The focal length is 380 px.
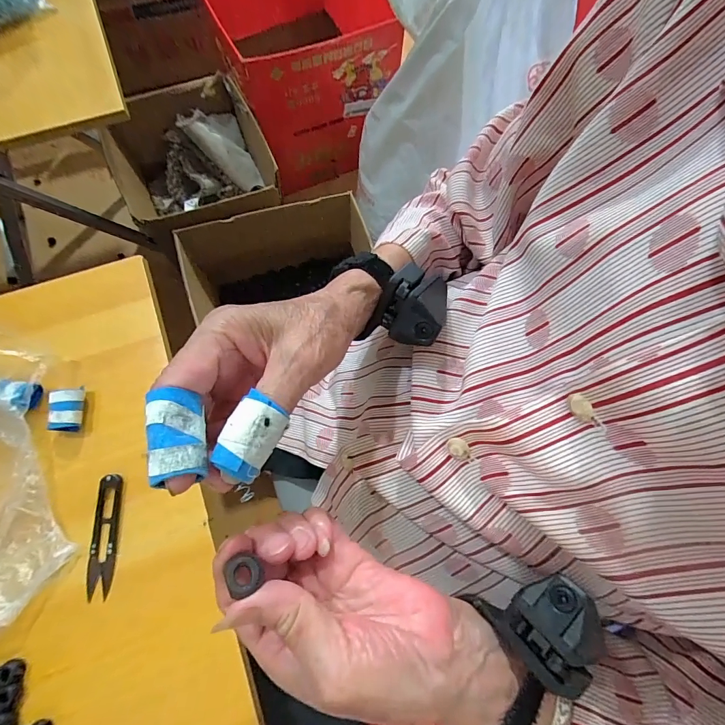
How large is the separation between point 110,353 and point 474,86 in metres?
0.64

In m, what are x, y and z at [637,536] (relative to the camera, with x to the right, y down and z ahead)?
(0.127, 0.080, 0.177)

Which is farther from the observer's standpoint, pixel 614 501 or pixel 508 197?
pixel 508 197

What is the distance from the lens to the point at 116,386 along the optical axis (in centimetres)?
38.9

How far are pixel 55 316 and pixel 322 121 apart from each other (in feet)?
2.41

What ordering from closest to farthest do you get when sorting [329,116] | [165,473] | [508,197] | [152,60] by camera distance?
[165,473]
[508,197]
[329,116]
[152,60]

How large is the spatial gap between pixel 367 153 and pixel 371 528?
735 millimetres

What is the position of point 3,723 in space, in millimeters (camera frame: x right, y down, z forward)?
(-284, 285, 302)

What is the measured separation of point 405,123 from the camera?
0.66 meters

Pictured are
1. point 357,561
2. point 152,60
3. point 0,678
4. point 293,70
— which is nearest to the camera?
point 357,561

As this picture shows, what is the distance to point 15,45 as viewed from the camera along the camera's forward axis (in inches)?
19.43

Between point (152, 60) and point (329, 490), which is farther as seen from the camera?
point (152, 60)

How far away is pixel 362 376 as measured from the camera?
323 mm

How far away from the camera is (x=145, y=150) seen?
2.698 feet

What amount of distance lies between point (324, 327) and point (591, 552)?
0.17m

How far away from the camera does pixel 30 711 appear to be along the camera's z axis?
1.010ft

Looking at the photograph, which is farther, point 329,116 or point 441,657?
point 329,116

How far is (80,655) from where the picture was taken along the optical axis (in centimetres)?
32.3

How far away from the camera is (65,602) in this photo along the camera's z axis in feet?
1.08

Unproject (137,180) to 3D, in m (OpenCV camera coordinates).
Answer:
(-0.493, -0.400, 0.840)

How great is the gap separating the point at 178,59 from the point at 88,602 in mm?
1344

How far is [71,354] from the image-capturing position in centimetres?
39.2

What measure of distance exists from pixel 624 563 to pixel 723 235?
0.472 feet
